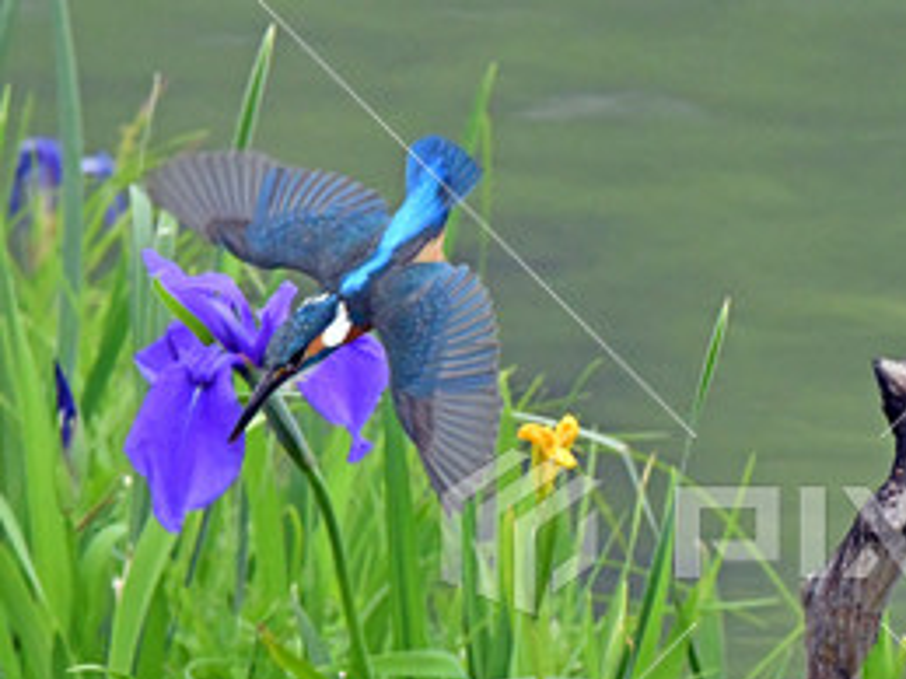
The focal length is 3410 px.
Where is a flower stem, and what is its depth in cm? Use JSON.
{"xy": [337, 558], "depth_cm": 153.3}
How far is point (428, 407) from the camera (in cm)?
141.1
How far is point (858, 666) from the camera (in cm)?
148.8
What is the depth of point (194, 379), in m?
1.563
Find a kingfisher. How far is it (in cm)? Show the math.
Location: (362, 285)
Edge pixels: (229, 152), (494, 442)
Size in the image = sqrt((494 - 229)^2 + (442 - 152)^2) = 393 px
Actual size: about 16.3 cm
Distance = focal length * actual size / size in the image = 3410 * 16.3 / 393 = 141.4 cm
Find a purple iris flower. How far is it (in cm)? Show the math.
Location: (208, 390)
Edge pixels: (127, 449), (369, 337)
Size in the image = sqrt((369 - 127)^2 + (449 - 337)^2) = 267 px
Actual size: about 12.2 cm
Distance = focal length * actual size / size in the image = 3410 * 12.2 / 267 = 155.8 cm
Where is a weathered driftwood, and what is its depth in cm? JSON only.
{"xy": [837, 642], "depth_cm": 148.4}
